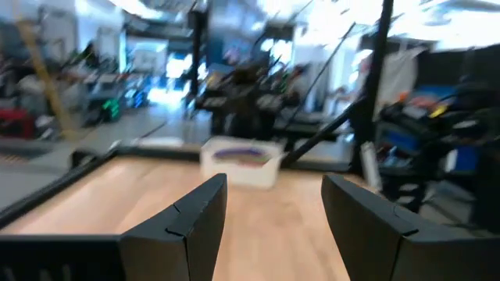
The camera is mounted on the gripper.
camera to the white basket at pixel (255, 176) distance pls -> 60.1 centimetres
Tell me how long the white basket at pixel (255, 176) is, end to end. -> 19.3 centimetres
